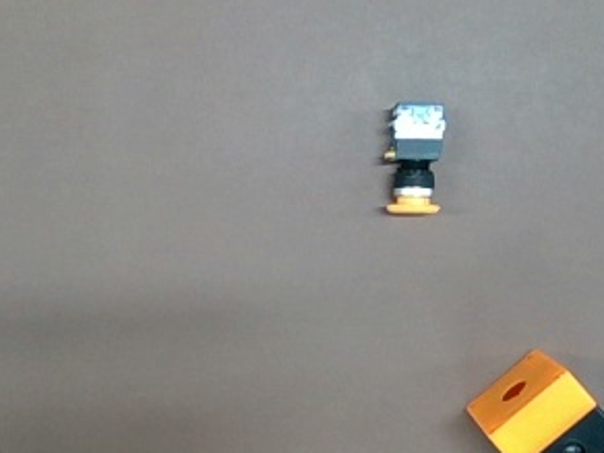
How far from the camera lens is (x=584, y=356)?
24.41 inches

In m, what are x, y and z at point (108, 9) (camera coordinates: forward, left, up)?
(0.598, 0.141, 0.156)

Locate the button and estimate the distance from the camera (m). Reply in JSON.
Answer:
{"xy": [416, 162], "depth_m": 0.590}

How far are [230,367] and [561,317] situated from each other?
0.258 meters

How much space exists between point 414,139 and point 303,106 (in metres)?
0.087

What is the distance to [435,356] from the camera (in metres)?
0.619

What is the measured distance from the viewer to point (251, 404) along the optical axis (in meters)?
0.619

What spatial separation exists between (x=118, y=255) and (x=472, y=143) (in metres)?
0.278

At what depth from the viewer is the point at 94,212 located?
60.8 cm

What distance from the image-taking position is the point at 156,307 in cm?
61.3

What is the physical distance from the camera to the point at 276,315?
615mm

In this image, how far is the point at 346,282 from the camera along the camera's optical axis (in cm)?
61.4

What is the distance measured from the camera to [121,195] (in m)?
0.607

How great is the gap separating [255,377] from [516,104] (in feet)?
0.927

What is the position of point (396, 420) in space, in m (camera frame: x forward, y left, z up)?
(0.622, -0.074, -0.154)
